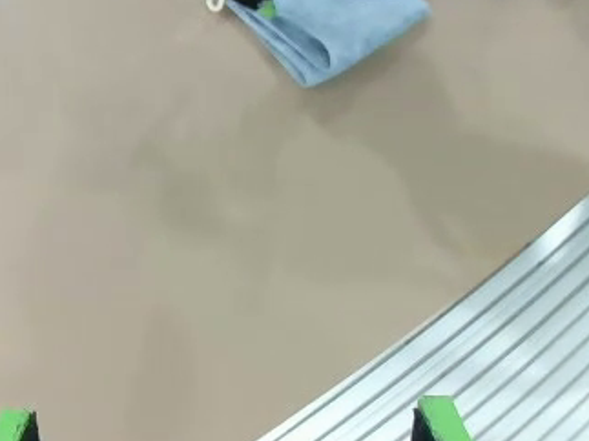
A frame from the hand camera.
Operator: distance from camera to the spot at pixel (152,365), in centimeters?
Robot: About 63.4 cm
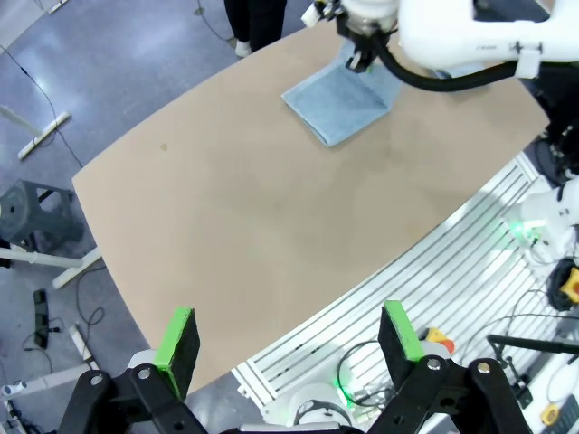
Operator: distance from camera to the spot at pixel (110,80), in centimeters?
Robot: About 179.3 cm
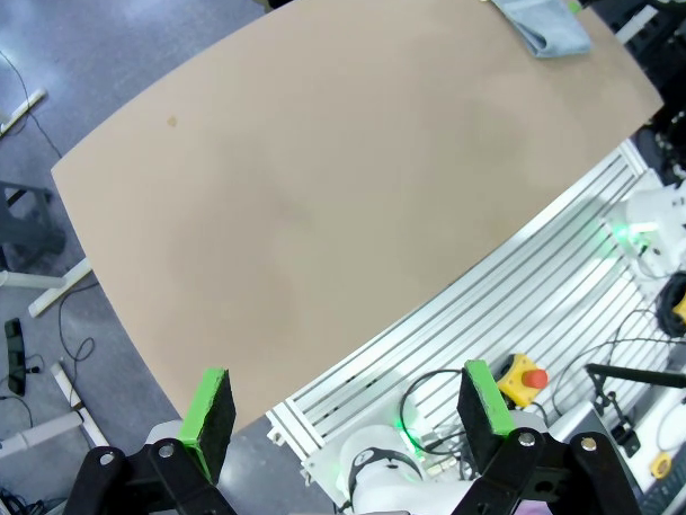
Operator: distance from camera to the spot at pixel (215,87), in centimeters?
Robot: About 66.2 cm
